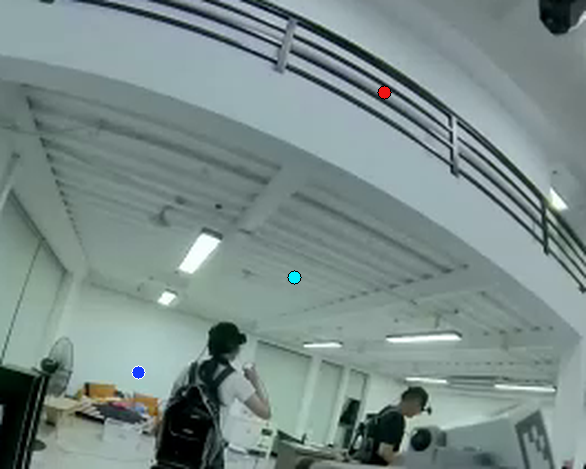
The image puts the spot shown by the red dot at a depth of 2.61m.
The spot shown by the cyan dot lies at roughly 4.22m from the camera.
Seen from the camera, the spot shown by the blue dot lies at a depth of 4.98m.
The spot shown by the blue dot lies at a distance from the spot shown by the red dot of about 5.30m.
